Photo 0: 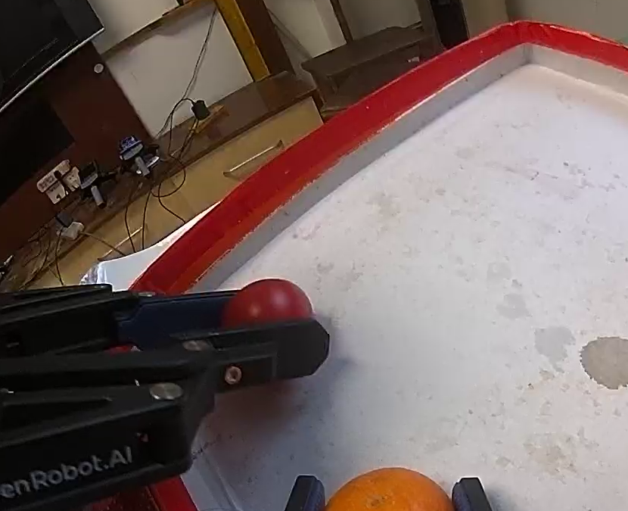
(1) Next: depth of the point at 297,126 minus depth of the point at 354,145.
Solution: 57.8 in.
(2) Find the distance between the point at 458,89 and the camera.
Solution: 9.9 in.
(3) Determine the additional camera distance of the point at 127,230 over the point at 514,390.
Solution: 59.4 in.
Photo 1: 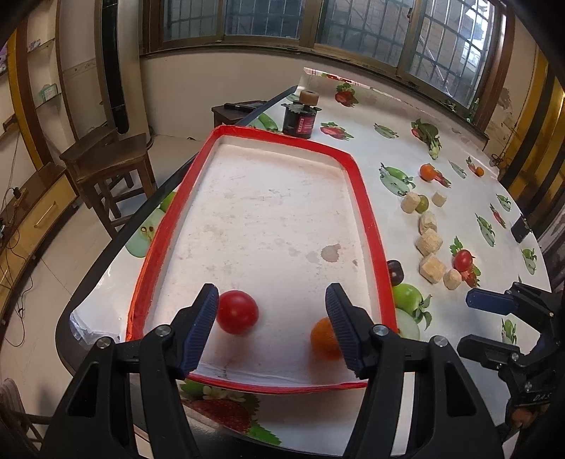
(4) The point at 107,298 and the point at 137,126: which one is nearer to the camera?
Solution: The point at 107,298.
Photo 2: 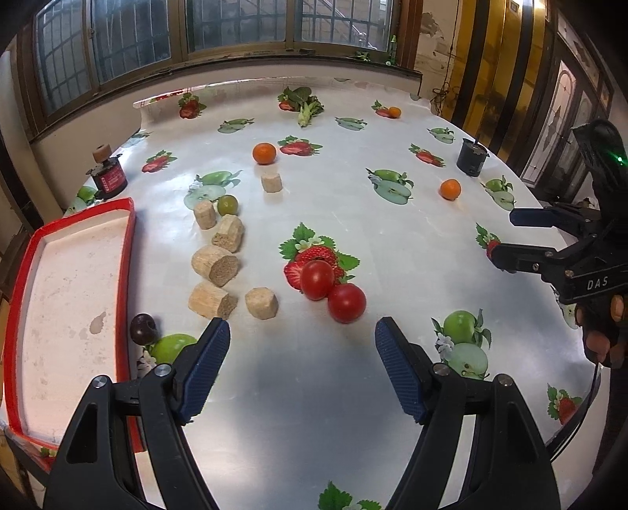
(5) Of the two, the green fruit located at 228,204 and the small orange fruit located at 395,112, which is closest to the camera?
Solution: The green fruit.
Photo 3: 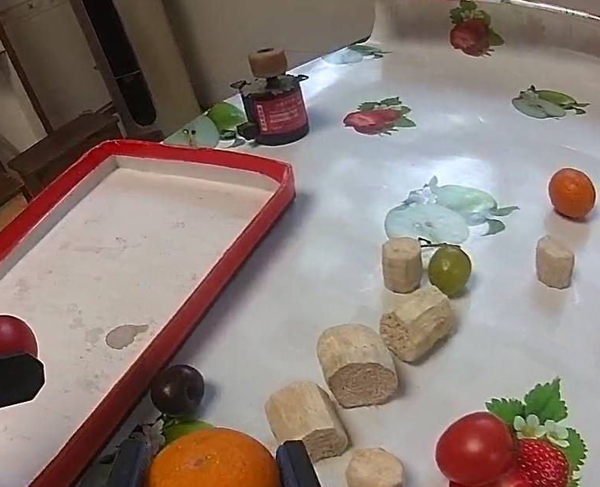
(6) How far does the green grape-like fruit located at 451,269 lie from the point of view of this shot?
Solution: 10.5 in.
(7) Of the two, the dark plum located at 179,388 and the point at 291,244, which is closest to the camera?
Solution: The dark plum located at 179,388.
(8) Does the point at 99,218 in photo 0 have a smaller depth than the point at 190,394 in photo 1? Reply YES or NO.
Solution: NO.
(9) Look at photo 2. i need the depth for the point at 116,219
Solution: 10.4 in.
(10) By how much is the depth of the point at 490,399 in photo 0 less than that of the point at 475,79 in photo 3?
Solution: 15.7 in.
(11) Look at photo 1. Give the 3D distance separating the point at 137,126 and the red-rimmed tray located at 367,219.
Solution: 77.2 in.
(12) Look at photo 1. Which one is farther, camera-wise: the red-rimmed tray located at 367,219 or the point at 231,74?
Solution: The point at 231,74.
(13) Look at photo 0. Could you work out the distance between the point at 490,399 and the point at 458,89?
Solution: 7.5 in.
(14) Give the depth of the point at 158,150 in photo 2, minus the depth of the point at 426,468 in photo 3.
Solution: 8.5 in.
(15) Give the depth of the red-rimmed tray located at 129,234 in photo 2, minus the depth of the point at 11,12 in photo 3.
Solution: -58.2 in.
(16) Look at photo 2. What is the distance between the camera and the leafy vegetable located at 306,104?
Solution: 19.5 in.
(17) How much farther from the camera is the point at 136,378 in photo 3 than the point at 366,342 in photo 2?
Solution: 1.7 in.
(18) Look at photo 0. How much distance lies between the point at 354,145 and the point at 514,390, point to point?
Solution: 5.8 in.
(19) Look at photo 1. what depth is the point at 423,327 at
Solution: 6.9 in.
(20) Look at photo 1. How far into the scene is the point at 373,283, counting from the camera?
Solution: 7.7 in.
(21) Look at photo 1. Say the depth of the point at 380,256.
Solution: 7.7 in.
